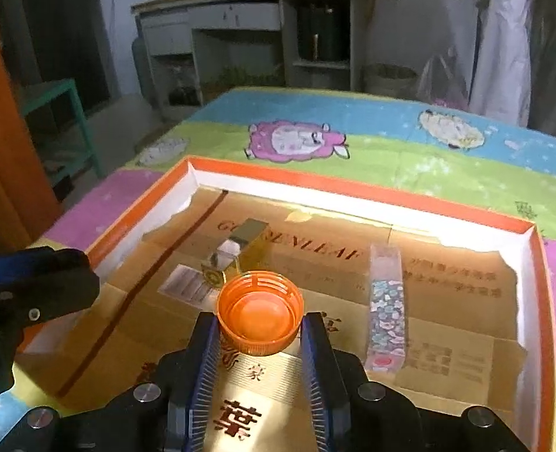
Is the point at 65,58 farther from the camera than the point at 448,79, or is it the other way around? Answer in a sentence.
That's the point at 65,58.
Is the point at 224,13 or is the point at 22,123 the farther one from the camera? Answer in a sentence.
The farther one is the point at 224,13.
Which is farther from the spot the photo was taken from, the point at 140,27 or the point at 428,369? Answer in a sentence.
The point at 140,27, it's more distant.
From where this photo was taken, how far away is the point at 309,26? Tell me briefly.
151 cm.
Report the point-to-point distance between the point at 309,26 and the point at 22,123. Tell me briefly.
About 155 cm, straight-line.
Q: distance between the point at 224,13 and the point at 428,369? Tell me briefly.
About 174 cm apart.
